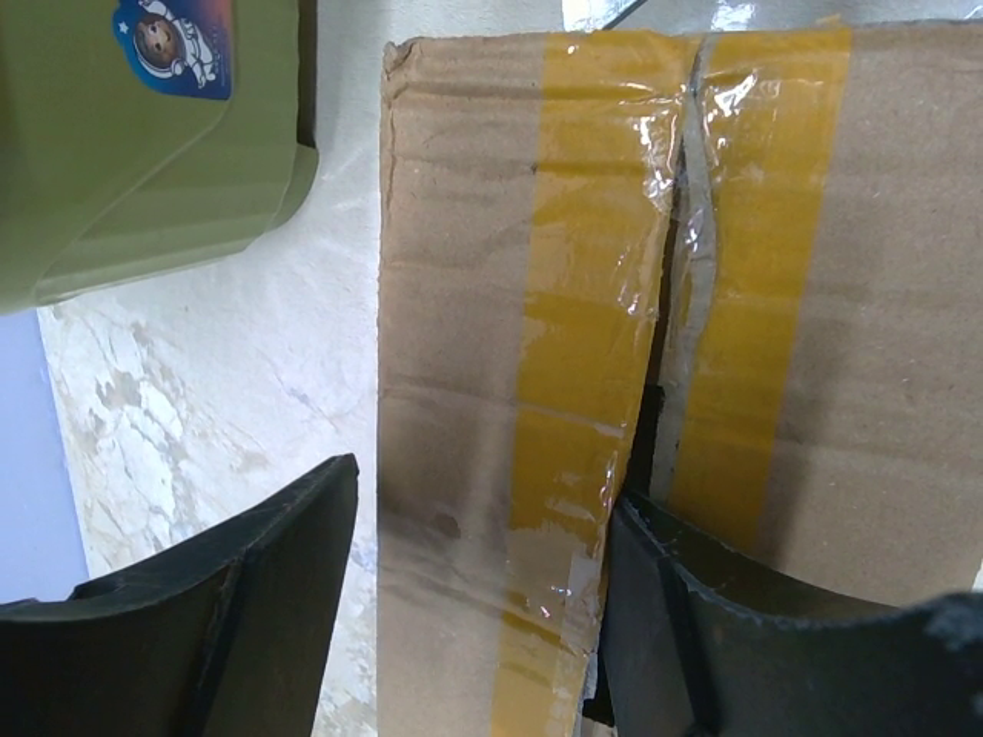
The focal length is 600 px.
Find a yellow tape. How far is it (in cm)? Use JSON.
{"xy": [612, 85], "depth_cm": 10.5}
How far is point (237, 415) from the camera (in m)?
0.360
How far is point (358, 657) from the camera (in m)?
0.383
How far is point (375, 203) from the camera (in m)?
0.277
